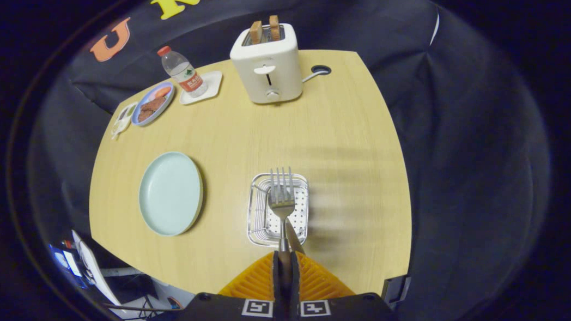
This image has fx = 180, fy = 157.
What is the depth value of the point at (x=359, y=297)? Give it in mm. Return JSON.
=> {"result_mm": 52}
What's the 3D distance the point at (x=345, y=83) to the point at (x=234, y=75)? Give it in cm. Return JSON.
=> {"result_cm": 33.4}
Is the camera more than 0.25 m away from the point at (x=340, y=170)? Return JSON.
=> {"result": true}
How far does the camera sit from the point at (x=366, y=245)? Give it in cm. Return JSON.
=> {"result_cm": 26.0}
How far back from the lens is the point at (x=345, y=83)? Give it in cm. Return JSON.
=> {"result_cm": 42.0}
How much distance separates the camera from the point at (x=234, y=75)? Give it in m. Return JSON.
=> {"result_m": 0.478}
